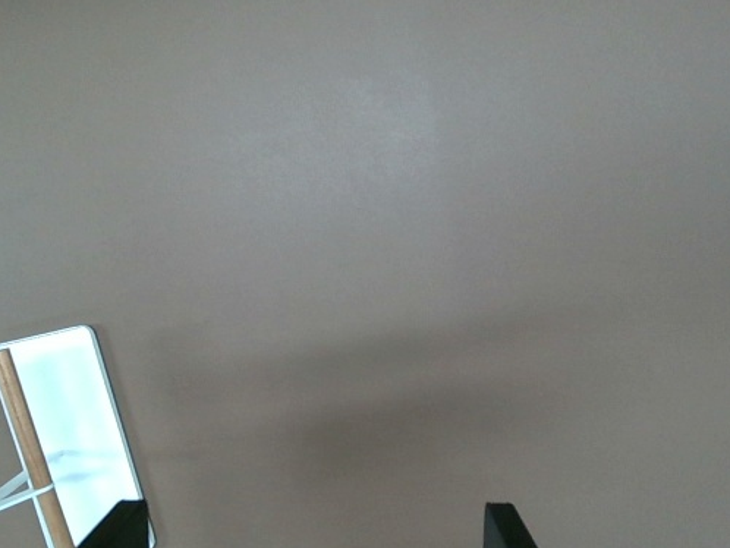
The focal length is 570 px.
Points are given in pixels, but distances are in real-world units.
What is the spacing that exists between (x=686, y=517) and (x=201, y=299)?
51.7 centimetres

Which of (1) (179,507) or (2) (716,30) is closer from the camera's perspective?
(2) (716,30)

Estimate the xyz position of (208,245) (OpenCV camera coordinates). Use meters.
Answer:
(-0.145, -0.026, 0.528)

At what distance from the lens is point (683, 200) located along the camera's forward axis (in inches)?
20.41

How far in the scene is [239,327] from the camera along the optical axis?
1.755ft

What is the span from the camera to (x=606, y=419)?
1.770 ft

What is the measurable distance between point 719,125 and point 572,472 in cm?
34.5

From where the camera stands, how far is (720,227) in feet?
1.71

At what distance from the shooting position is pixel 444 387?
1.766 ft

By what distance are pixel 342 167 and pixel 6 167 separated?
0.31m

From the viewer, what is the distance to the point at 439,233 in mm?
524

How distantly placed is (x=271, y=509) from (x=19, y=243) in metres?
0.35

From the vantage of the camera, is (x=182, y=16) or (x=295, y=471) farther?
(x=295, y=471)

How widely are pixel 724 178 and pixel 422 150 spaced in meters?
0.27

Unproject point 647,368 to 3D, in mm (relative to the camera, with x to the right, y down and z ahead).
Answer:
(266, 89, 534)

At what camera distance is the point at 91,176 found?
52.3cm

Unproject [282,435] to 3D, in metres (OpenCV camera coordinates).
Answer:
(-0.081, 0.158, 0.546)

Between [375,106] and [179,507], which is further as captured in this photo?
[179,507]

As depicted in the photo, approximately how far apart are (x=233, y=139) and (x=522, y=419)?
376mm

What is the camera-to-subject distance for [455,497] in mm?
549

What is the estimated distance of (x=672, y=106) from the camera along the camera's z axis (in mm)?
510
